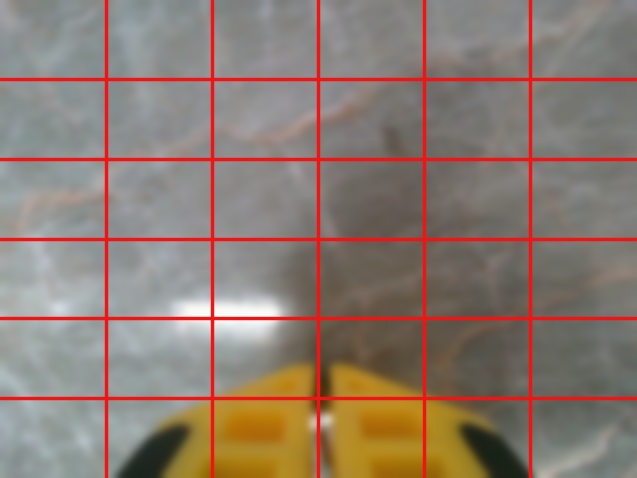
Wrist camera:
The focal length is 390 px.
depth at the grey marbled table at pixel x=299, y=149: 79 mm
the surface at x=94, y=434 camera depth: 116 mm
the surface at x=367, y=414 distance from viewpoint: 71 mm
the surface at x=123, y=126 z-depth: 85 mm
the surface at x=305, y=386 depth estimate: 78 mm
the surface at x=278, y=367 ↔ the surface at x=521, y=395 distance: 56 mm
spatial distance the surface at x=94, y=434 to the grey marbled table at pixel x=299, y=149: 107 mm
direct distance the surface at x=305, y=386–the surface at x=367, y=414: 14 mm
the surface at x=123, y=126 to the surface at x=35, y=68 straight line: 24 mm
